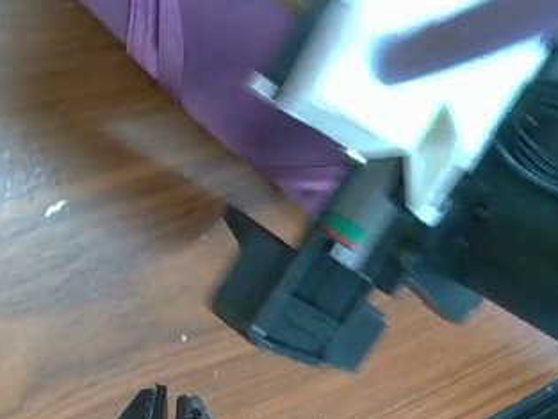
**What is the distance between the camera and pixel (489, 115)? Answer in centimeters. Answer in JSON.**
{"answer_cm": 16.8}

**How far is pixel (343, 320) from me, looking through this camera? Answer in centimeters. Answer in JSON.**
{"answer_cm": 20.0}

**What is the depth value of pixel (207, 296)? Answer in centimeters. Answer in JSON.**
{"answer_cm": 29.8}

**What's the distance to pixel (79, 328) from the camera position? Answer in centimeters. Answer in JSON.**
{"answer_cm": 26.2}

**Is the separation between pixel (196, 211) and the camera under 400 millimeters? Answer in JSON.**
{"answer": true}

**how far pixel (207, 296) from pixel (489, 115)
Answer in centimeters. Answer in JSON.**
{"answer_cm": 16.3}

